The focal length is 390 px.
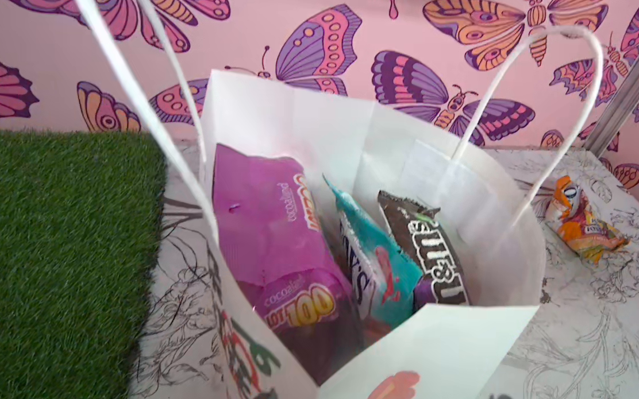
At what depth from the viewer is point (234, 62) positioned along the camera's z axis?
59.4 centimetres

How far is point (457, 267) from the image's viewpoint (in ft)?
0.786

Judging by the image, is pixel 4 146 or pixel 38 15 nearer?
pixel 38 15

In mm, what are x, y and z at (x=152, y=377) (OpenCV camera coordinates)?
(-152, 157, 398)

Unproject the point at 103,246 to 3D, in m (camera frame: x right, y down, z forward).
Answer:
(-0.238, 0.050, 0.487)

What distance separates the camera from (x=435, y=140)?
265 millimetres

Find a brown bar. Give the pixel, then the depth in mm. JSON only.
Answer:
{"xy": [424, 240], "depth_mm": 250}

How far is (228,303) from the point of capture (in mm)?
172

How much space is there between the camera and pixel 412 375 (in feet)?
0.597

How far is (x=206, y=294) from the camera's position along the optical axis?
18.20 inches

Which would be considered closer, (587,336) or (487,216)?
(487,216)

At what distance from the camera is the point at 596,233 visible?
0.524 meters

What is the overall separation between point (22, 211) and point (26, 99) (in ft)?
0.570

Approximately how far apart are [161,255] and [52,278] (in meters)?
0.100

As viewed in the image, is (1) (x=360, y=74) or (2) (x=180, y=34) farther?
(1) (x=360, y=74)

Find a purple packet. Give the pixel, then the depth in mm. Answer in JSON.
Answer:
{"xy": [270, 240], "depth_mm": 237}

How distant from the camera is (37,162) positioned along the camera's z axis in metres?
0.567

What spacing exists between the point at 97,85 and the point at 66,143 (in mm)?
86

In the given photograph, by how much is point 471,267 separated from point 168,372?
30.5cm

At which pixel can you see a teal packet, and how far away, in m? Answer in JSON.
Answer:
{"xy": [378, 266], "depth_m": 0.240}
